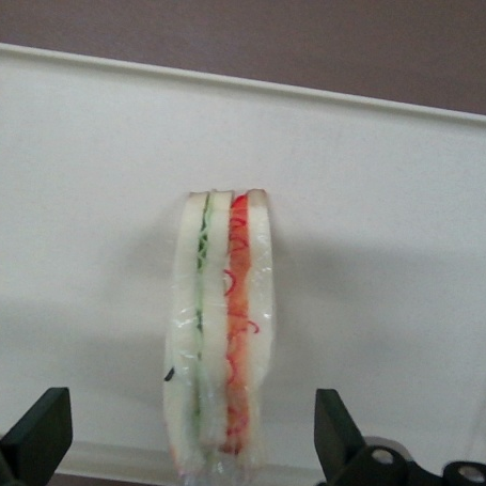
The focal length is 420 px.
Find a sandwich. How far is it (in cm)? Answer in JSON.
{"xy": [220, 342], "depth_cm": 20.0}
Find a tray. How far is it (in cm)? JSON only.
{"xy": [43, 213], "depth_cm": 25.0}
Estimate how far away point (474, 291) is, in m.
0.264
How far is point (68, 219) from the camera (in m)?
0.251
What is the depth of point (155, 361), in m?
0.274
